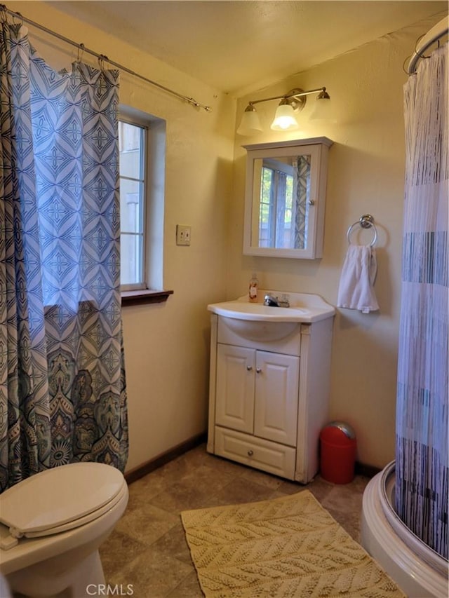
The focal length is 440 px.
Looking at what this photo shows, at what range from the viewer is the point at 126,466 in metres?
2.25

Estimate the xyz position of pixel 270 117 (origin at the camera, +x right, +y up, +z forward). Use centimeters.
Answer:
(28, 110, 265)

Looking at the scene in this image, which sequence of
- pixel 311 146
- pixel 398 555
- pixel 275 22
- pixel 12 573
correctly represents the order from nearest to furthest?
pixel 12 573
pixel 398 555
pixel 275 22
pixel 311 146

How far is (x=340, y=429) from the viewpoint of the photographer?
92.9 inches

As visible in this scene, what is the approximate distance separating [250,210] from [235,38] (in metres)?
0.91

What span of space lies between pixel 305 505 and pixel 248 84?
7.75 ft

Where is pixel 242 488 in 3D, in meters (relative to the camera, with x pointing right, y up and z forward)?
(0.09, -0.98, 2.25)

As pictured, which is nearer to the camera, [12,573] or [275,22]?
[12,573]

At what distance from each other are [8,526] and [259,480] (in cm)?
137

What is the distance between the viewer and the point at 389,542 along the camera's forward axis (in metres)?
1.59

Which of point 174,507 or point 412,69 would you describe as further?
point 174,507

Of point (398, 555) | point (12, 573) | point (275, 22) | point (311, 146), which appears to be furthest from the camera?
point (311, 146)

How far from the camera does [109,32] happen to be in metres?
1.92

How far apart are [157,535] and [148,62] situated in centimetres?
220

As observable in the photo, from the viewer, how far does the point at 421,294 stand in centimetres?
156

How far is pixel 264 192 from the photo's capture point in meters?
2.62

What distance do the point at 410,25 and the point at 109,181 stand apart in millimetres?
1667

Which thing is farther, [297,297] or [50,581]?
[297,297]

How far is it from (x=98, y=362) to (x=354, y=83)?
1964mm

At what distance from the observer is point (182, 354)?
2578mm

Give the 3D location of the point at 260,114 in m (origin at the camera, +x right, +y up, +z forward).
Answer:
(0.22, 1.14, 2.69)

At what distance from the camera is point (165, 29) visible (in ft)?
6.55

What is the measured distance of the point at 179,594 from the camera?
155 cm
